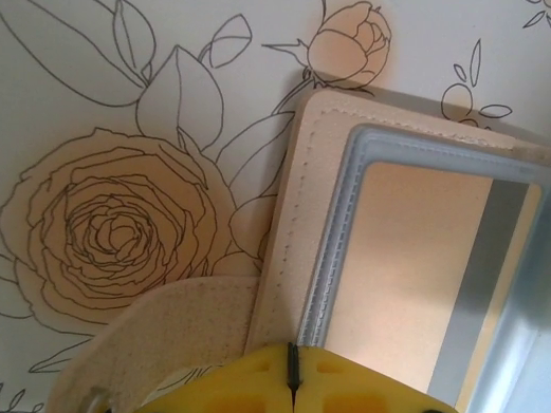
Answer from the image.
1. So how far away from us is point x=526, y=323 in this picture? Tell me briefly.
Roughly 5.0 in.
2. Guess how far point x=232, y=120 is from the lens. Answer in a sentence.
I'd say 3.1 in.
3. I need to know: is point x=162, y=205 over 1.8 in from the camera?
yep
4. Which of point x=345, y=26 and point x=388, y=374 is the camera farther from? Answer in a sentence.
Point x=388, y=374 is the more distant one.
